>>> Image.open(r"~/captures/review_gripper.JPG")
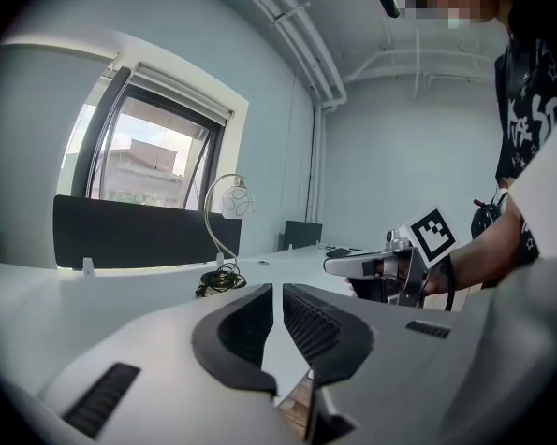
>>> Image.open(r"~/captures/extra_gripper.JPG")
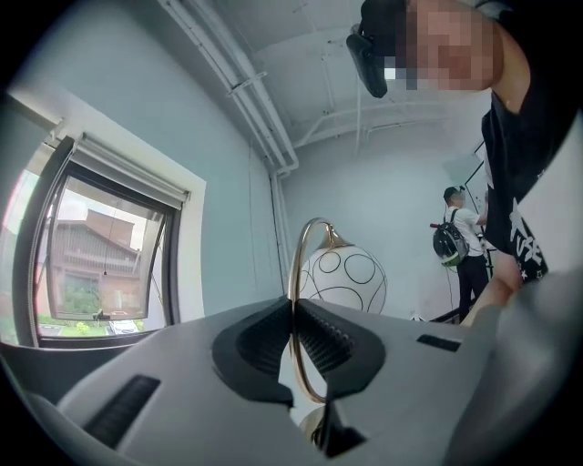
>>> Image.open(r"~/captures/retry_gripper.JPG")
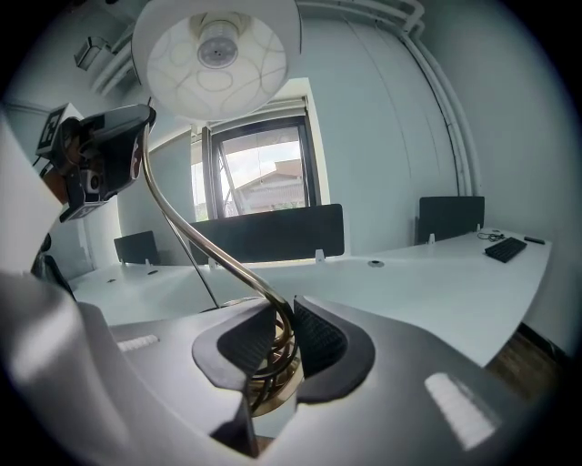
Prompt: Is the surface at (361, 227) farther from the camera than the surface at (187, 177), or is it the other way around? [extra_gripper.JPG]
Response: the surface at (361, 227)

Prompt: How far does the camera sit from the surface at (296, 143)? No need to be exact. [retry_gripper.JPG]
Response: roughly 34 inches

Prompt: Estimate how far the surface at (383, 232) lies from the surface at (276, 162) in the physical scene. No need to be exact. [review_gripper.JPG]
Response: roughly 58 inches

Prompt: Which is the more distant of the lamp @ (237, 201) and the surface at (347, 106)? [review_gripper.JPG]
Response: the surface at (347, 106)

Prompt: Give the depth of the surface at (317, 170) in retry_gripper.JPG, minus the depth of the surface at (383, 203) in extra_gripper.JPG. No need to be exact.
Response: -34 inches

